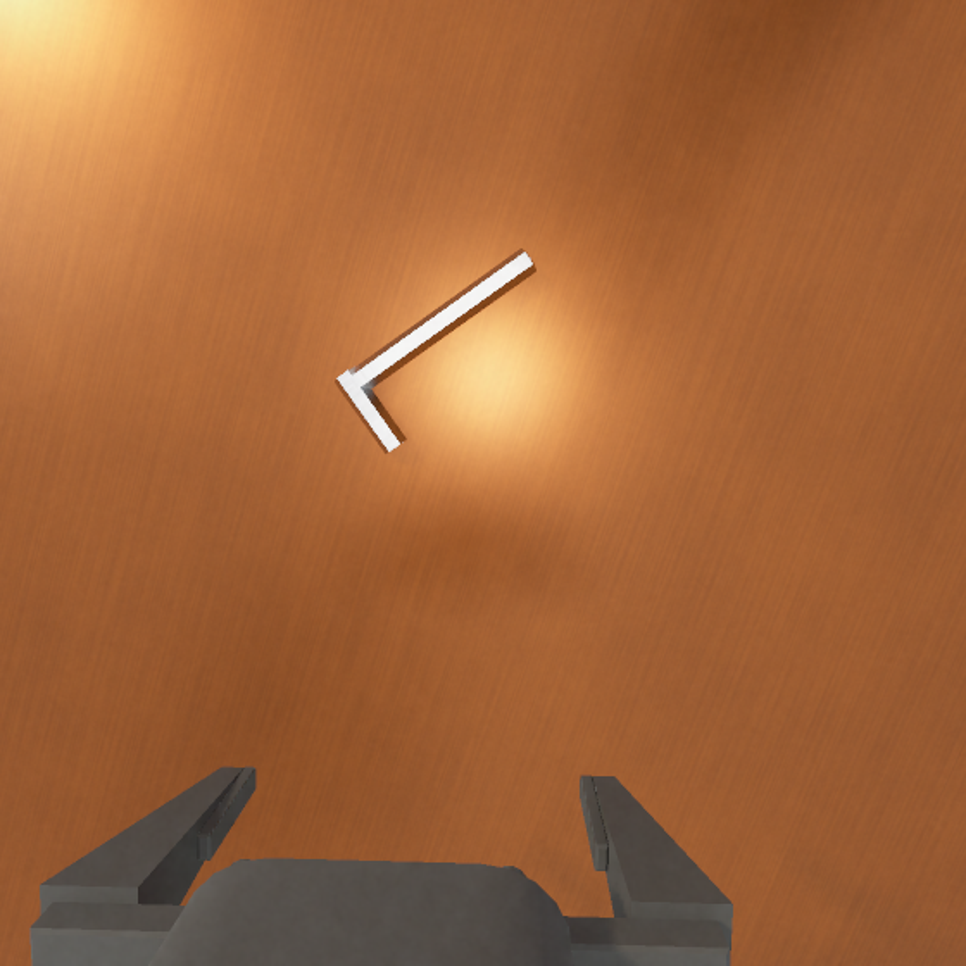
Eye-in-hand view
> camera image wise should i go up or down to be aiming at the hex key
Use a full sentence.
Judging by the wrist camera, the tool tip reaches alignment with the hex key by moving up.
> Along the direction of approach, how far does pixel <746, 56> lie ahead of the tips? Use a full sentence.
The fingertips would draw level with pixel <746, 56> after a forward move of 68 mm.
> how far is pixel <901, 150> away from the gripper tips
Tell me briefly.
Distance from the fingertips to pixel <901, 150>: 198 mm.
